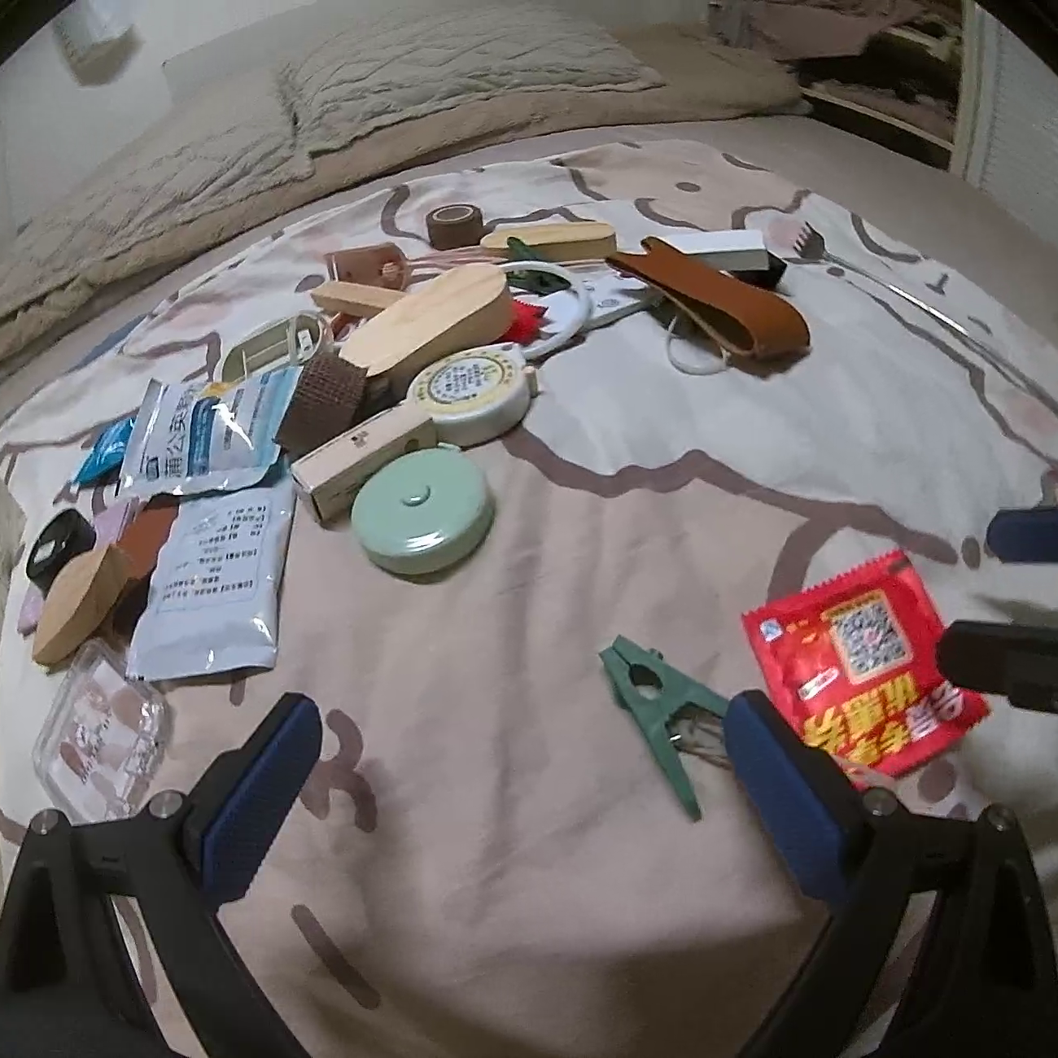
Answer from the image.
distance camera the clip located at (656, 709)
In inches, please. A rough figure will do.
5 inches
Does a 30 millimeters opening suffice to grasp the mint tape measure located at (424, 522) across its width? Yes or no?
No
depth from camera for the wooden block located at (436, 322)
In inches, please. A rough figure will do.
8 inches
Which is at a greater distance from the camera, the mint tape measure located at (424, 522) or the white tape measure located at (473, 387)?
The white tape measure
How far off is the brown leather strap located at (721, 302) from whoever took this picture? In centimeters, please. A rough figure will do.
19 centimeters
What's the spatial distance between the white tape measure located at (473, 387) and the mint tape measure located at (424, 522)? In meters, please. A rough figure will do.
0.06 meters
